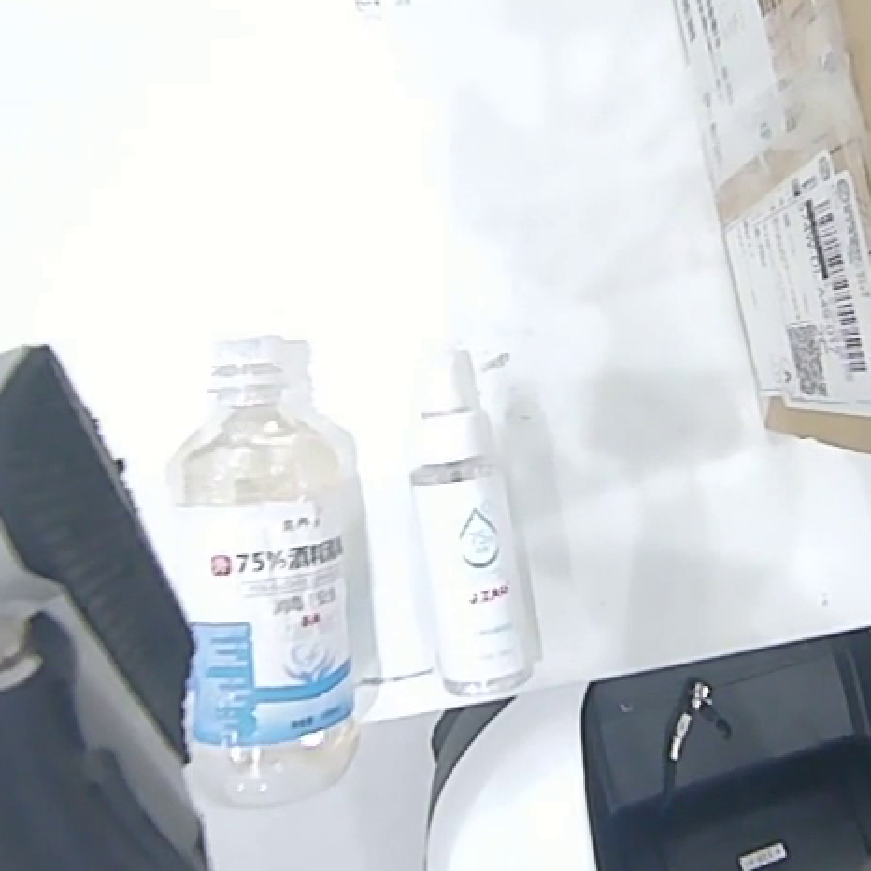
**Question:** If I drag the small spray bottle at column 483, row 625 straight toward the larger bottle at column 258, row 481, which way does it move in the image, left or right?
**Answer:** Left.

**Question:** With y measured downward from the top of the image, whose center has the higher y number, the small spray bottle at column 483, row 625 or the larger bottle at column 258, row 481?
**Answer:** The small spray bottle.

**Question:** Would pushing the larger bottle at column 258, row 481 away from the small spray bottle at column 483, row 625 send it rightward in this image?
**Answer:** No.

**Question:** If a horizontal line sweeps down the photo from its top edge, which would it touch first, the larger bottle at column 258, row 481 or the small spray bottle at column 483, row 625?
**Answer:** The larger bottle.

